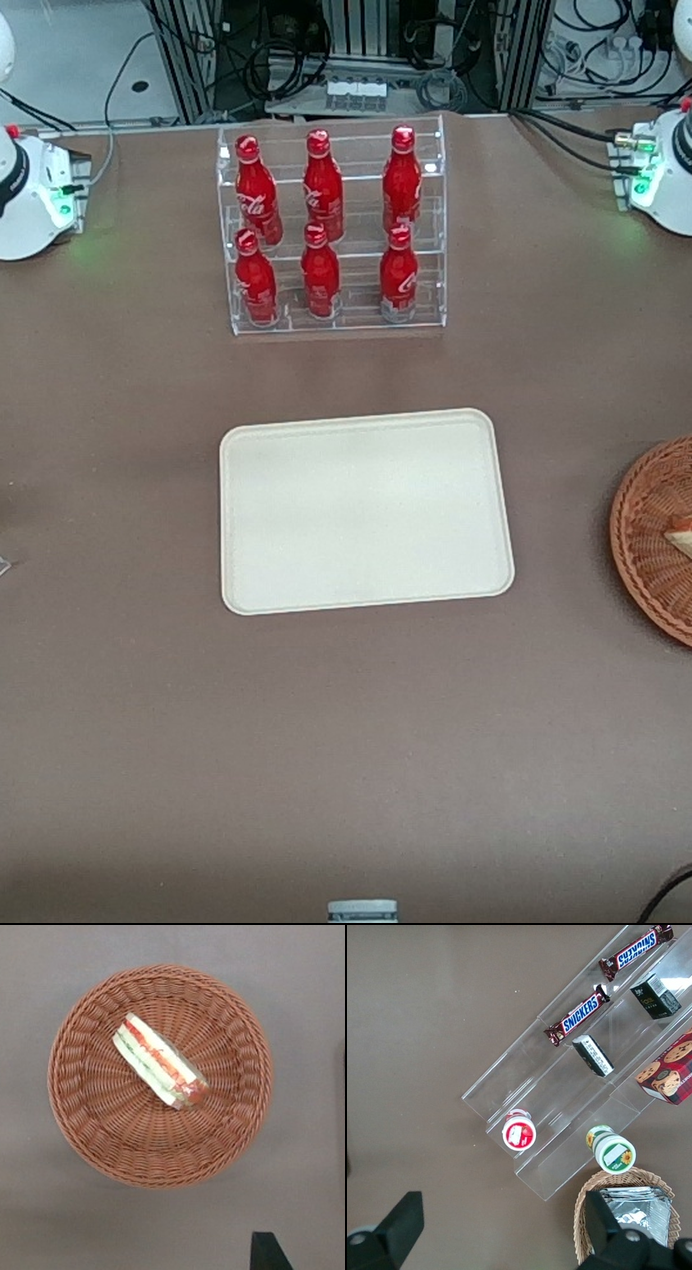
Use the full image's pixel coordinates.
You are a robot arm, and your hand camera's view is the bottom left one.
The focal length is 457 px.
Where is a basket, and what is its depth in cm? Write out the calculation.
Location: (82, 1114)
Opposite edges: (80, 1156), (238, 998)
Span in the image = sqrt((238 - 80)^2 + (1156 - 998)^2) = 223 px
Real span ≈ 29.2 cm
Depth = focal length * real span / span in the image = 457 * 29.2 / 223 = 59.8 cm
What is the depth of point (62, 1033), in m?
0.590
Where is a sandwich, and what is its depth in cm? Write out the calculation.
Location: (161, 1061)
Opposite edges: (142, 1078), (173, 1047)
Span in the image = sqrt((173 - 142)^2 + (1078 - 1047)^2) = 44 px
Real span ≈ 5.2 cm
Depth = focal length * real span / span in the image = 457 * 5.2 / 44 = 54.0 cm
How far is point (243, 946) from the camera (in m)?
0.628
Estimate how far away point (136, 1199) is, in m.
0.671
